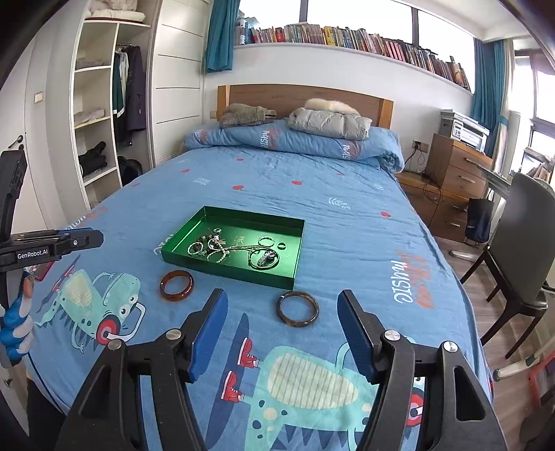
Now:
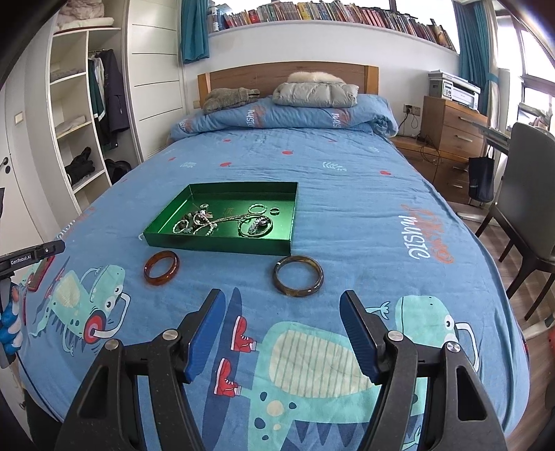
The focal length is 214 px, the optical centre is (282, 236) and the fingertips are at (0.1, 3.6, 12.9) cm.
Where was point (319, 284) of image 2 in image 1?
[314, 318]
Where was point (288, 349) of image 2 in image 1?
[284, 368]
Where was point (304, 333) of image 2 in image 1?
[298, 356]
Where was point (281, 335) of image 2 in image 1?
[279, 357]
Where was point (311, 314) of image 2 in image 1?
[305, 342]
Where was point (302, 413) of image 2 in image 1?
[291, 419]
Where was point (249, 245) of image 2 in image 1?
[257, 276]
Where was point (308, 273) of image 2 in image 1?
[306, 308]
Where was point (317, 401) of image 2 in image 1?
[303, 411]
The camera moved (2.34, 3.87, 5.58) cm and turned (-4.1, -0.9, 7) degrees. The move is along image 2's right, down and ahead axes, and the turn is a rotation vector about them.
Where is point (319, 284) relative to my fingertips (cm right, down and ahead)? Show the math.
Match in image 1: (314, 318)
Lens distortion: too large to triangulate
Depth ~ 29.6 cm
Right of the camera ~ 5.3 cm
Down from the camera ~ 6.9 cm
Offset = (right, down, depth) - fingertips = (5.3, 6.9, 29.6) - (0.1, 3.6, 12.9) = (5.2, 3.3, 16.7) cm
Would the fingertips close on that exact spot? no
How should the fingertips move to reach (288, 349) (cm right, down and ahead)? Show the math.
Match in image 1: (284, 368)
Lens distortion: too large to triangulate
Depth ~ 23.4 cm
Right of the camera ~ 0.7 cm
Down from the camera ~ 13.6 cm
Offset = (right, down, depth) - fingertips = (0.7, 13.6, 23.4) - (0.1, 3.6, 12.9) = (0.6, 10.0, 10.5) cm
Would the fingertips close on that exact spot? no
